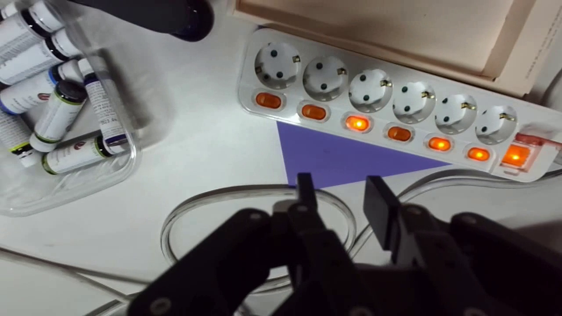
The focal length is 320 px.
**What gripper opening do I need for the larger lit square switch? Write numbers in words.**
two centimetres

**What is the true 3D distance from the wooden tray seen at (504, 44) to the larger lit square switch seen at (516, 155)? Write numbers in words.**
eleven centimetres

